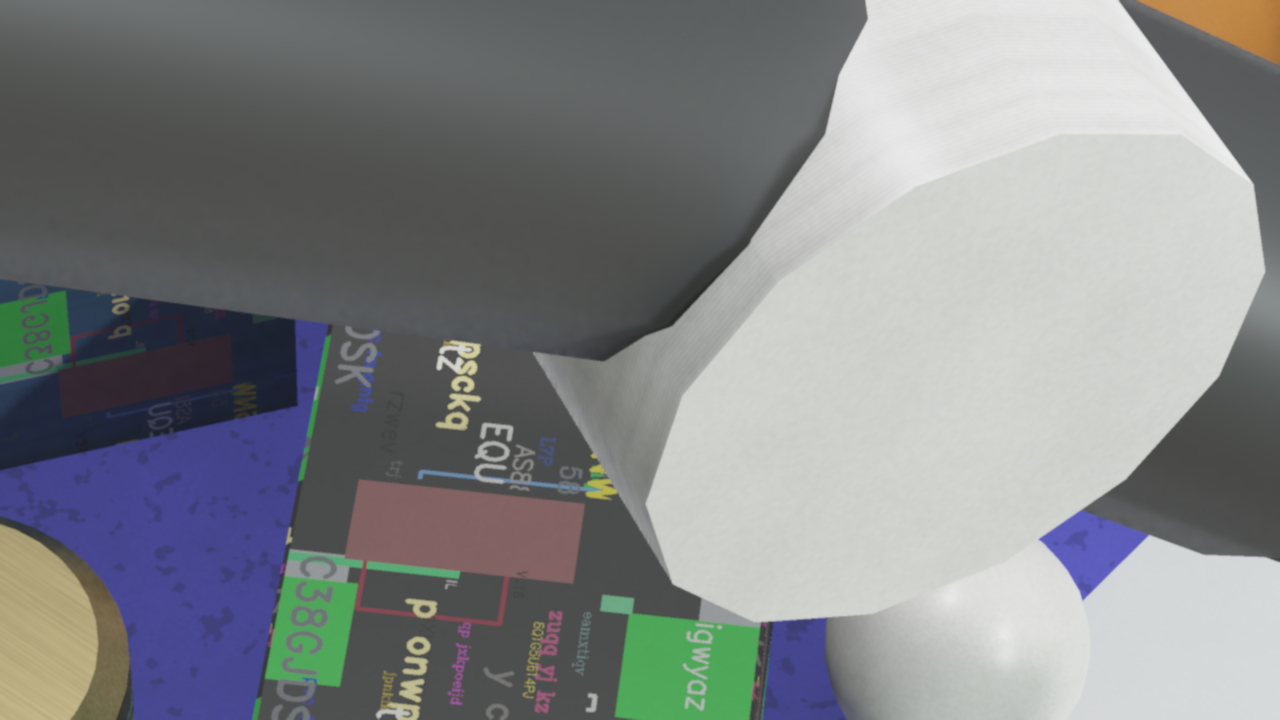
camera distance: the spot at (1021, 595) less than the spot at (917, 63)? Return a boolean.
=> false
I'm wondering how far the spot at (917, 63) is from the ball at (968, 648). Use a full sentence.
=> The 3D distance between the ball at (968, 648) and the spot at (917, 63) comes to 36.4 cm.
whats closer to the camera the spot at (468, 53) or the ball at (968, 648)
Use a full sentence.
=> In the depth comparison of the spot at (468, 53) and the ball at (968, 648), the closer one is the spot at (468, 53).
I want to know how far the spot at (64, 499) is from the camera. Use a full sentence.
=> Along the camera's viewing axis, the spot at (64, 499) is 86.6 cm out.
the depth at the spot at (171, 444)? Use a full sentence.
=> Relative to the camera, the spot at (171, 444) sits at a depth of 87.4 cm.
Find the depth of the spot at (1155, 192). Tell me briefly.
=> The depth of the spot at (1155, 192) is 45.8 cm.
